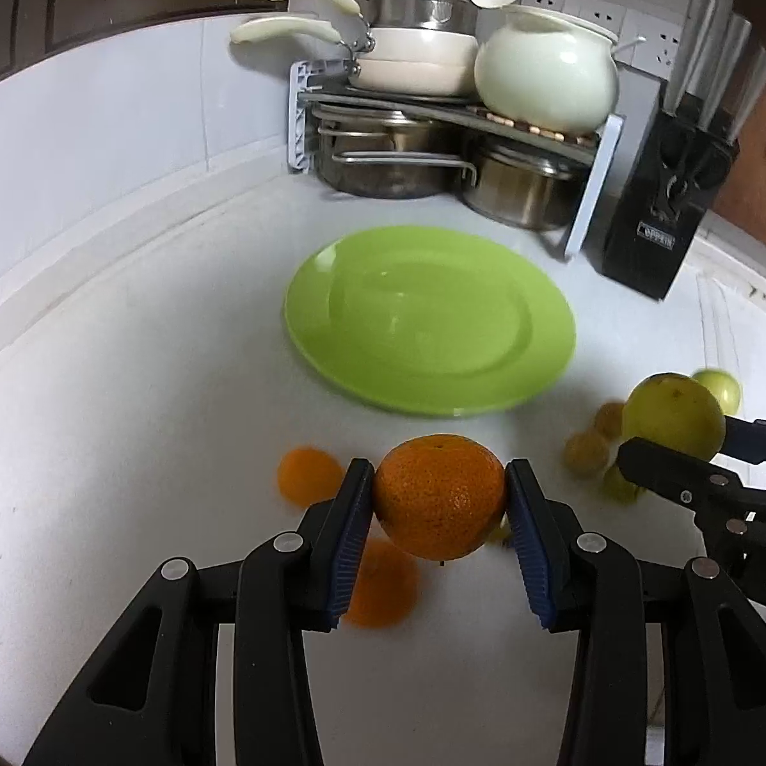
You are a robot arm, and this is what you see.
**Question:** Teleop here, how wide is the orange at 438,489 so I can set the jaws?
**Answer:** About 4 cm.

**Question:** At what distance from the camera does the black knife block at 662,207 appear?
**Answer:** About 33 cm.

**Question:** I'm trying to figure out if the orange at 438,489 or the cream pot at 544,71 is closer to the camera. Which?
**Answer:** The orange.

